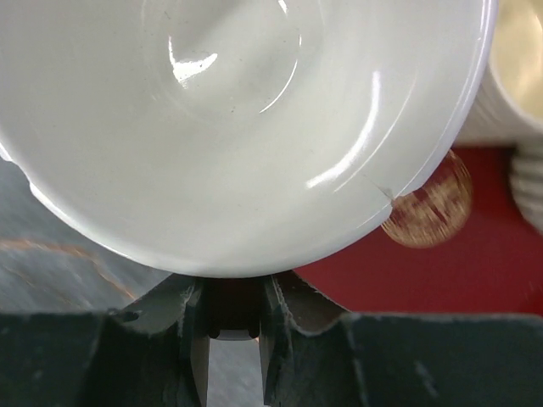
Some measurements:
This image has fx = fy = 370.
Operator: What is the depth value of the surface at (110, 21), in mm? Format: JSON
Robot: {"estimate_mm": 111}
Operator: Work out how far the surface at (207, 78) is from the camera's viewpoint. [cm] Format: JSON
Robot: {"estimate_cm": 13.5}
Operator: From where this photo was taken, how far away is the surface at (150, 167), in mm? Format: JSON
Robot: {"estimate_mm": 108}
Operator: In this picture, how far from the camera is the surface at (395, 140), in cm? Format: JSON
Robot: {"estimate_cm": 10.9}
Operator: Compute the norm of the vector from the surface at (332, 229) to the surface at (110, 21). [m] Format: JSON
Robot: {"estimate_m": 0.093}
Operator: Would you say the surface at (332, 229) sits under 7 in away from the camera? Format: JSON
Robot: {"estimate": true}
